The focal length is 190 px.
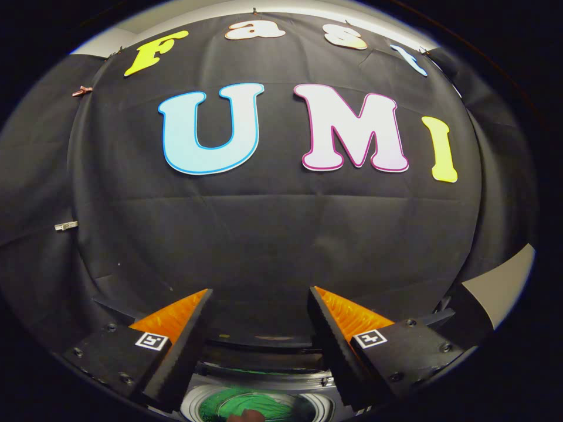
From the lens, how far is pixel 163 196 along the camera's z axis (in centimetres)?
48.1

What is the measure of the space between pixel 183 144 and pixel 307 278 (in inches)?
22.77

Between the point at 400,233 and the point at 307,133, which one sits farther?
the point at 400,233

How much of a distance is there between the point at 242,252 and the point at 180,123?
0.470 m

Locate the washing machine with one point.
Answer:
[258, 375]

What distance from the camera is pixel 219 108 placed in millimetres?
453

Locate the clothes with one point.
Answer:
[250,404]

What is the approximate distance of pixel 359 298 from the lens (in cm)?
57.0

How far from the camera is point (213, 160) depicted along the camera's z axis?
47.7 cm

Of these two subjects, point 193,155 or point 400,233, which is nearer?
point 193,155

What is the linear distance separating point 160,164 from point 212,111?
231mm

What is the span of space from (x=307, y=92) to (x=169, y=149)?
17.48 inches

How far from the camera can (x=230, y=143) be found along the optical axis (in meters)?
0.472

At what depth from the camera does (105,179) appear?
0.452 metres

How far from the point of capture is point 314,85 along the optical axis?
45.6 centimetres

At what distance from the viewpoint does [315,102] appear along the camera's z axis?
46.7 cm

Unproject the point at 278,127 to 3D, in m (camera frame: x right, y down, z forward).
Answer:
(-0.004, -0.259, 0.475)

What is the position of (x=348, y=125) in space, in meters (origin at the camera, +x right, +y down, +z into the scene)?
(0.199, -0.286, 0.485)
